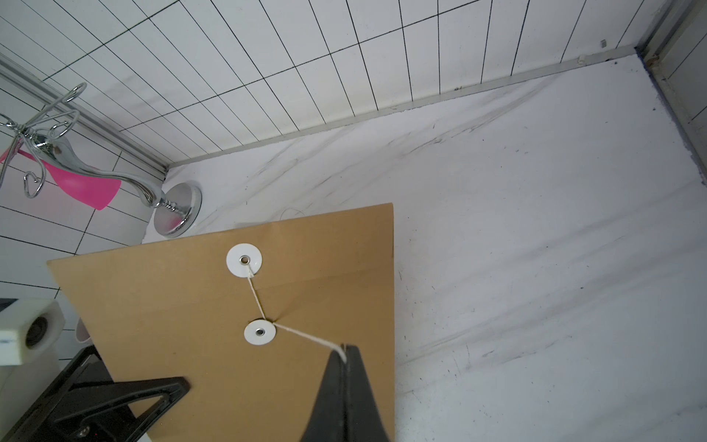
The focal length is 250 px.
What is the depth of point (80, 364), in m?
0.219
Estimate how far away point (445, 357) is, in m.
0.343
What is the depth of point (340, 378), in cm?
7.6
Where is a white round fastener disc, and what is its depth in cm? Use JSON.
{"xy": [244, 255], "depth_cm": 17.6}
